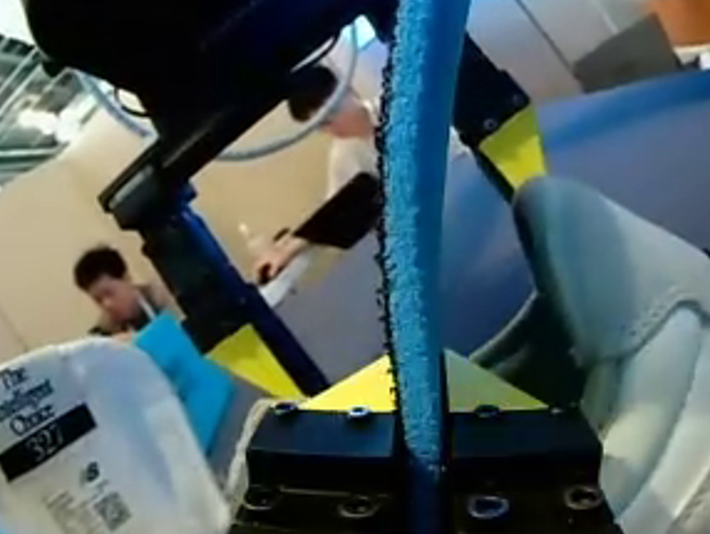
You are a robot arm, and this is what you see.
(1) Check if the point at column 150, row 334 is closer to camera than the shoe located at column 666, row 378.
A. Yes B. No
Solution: B
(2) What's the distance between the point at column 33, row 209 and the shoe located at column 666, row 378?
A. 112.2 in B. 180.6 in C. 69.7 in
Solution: A
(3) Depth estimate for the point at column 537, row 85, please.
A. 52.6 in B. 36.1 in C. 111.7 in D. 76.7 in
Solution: D
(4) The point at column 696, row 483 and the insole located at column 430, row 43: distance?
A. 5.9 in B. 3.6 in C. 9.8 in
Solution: B
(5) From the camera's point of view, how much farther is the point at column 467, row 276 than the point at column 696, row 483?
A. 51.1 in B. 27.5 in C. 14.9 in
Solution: C
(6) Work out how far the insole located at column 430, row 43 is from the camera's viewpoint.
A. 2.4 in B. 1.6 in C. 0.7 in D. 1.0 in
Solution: A
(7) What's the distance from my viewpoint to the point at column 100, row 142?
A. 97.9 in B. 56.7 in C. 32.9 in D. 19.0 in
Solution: A
